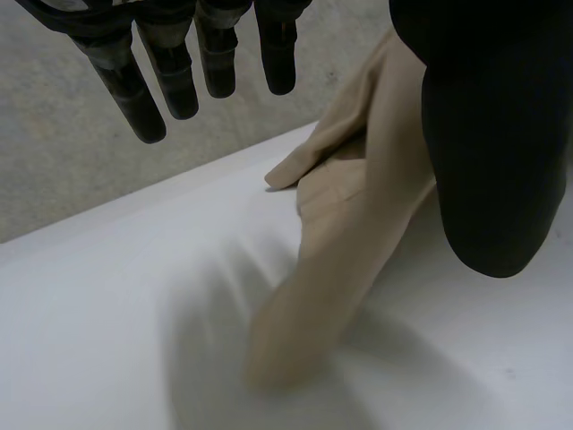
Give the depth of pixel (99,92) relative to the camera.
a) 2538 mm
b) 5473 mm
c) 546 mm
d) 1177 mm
c
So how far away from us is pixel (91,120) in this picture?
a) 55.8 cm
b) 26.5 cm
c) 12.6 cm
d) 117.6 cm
a
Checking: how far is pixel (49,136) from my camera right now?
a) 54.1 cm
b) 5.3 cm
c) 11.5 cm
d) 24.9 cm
a
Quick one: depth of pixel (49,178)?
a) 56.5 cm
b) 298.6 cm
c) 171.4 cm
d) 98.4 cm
a
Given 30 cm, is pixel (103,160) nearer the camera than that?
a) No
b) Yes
a
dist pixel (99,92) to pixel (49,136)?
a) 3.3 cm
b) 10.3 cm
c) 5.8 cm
b
